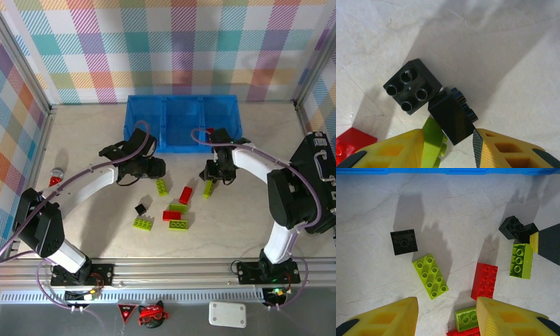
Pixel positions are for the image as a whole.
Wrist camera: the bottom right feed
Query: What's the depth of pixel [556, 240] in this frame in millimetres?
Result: 183
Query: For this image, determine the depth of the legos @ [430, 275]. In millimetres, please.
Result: 204
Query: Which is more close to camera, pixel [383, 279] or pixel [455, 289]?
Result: pixel [383, 279]
